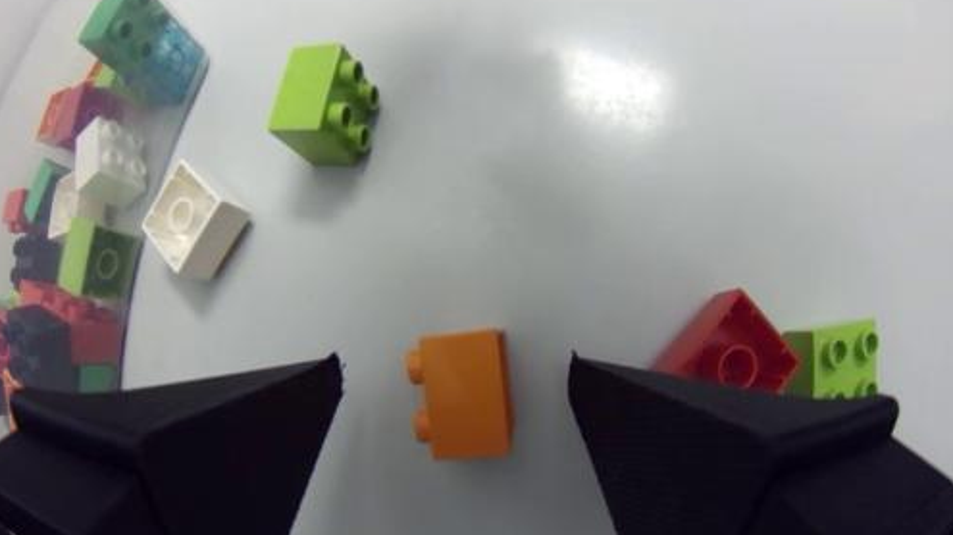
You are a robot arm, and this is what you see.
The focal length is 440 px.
> How wide is the small orange duplo brick, so I know how far to open the claw?
0.020 metres
> I'd like the distance from the camera to the small orange duplo brick.
0.099 metres
